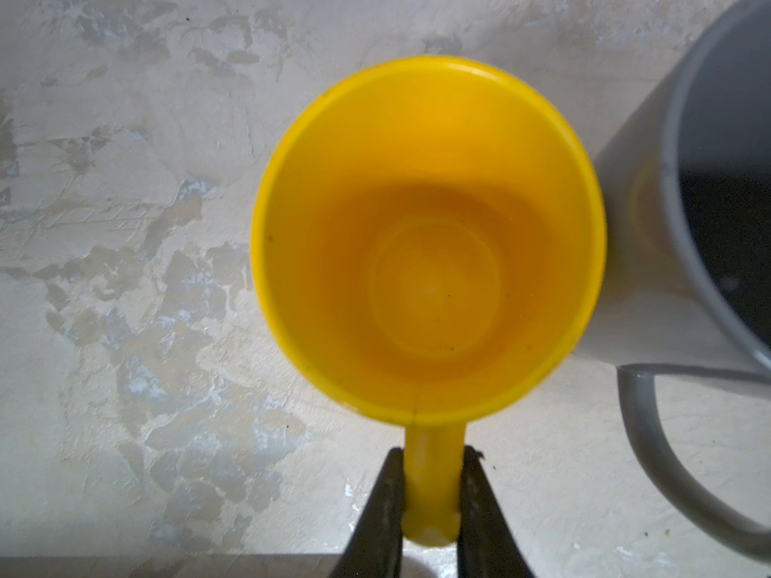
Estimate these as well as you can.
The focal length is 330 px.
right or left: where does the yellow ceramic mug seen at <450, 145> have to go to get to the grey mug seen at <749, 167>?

Right.

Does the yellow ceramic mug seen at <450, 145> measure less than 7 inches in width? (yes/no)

Yes.

